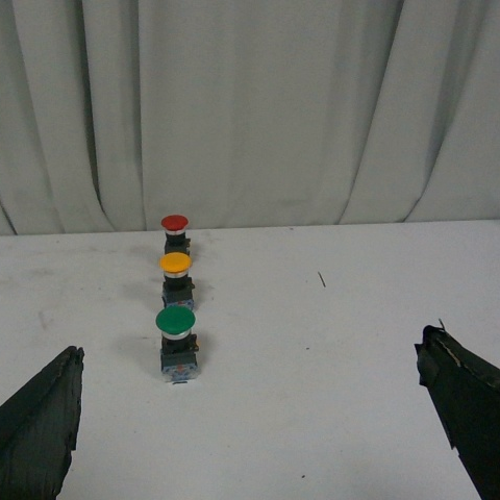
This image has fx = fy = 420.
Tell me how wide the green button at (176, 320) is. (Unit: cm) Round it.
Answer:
4 cm
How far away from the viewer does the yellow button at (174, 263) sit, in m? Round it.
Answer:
0.48 m
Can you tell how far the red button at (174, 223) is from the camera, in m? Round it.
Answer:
0.58 m
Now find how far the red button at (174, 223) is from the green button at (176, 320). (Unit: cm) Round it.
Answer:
21 cm
